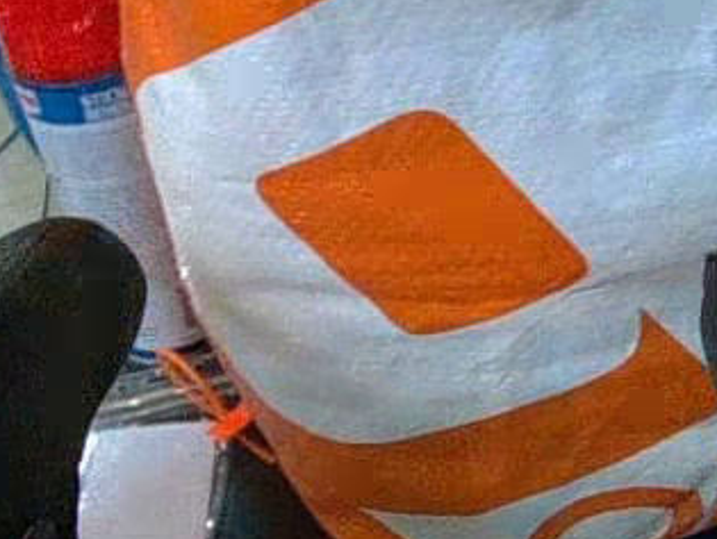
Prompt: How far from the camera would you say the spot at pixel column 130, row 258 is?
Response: about 9.7 cm

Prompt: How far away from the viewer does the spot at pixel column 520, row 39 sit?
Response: about 18.6 cm

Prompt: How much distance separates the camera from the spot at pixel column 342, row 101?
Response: about 19.4 cm

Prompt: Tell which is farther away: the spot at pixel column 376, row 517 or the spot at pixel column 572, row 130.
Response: the spot at pixel column 376, row 517

